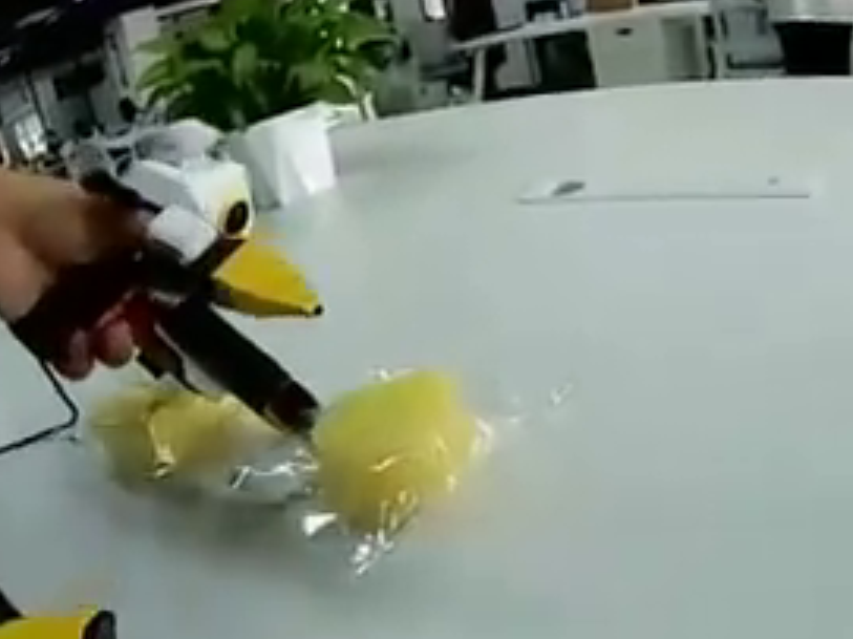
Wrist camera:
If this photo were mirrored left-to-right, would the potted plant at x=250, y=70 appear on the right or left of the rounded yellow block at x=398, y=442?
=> right
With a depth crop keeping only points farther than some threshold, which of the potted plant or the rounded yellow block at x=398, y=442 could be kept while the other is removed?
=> the potted plant
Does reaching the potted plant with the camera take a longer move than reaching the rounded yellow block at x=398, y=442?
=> yes
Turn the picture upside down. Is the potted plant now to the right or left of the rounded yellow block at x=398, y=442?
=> right
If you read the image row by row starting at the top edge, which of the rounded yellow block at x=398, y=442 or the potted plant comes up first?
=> the potted plant
